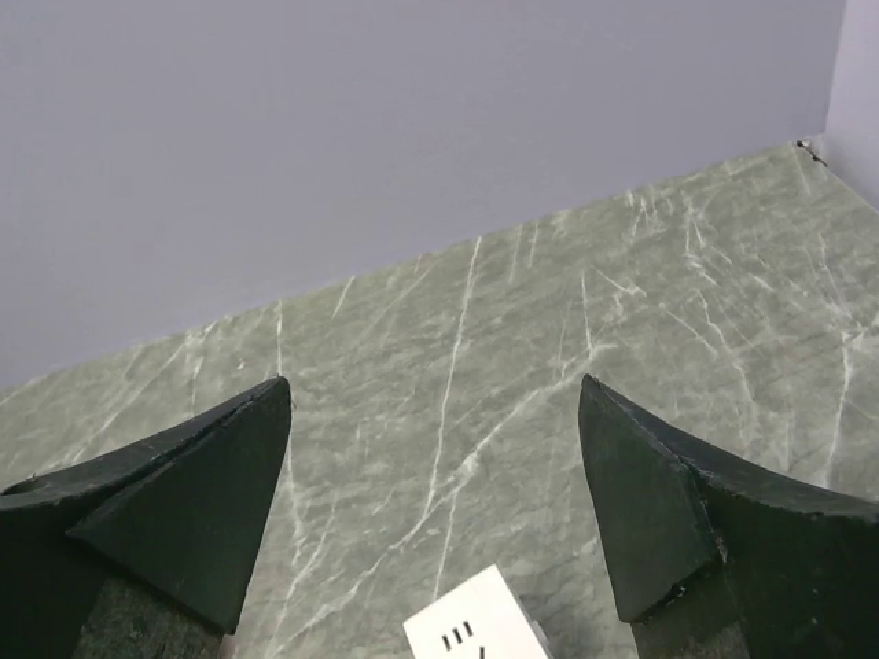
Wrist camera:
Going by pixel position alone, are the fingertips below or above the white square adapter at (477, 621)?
above
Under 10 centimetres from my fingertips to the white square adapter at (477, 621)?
nope
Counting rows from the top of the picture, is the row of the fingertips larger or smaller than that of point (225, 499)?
smaller
